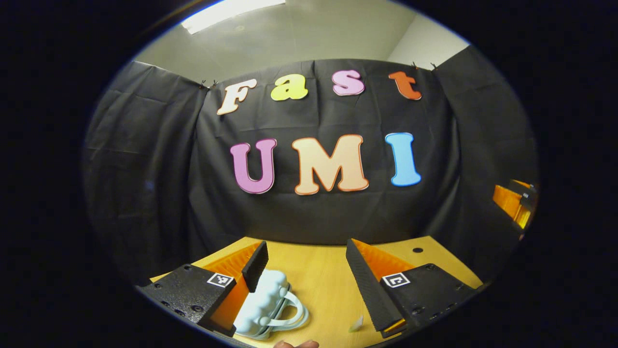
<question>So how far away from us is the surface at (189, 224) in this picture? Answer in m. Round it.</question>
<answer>0.78m</answer>
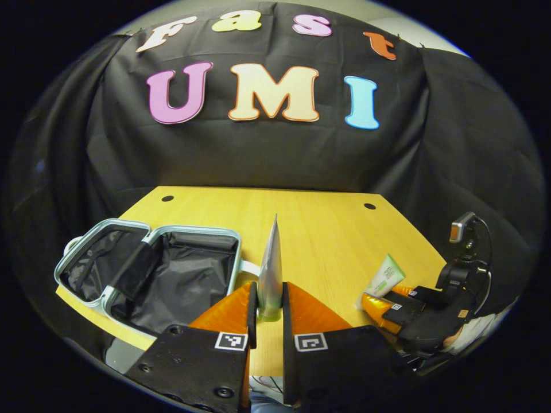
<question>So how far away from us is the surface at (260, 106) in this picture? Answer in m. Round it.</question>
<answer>0.58m</answer>
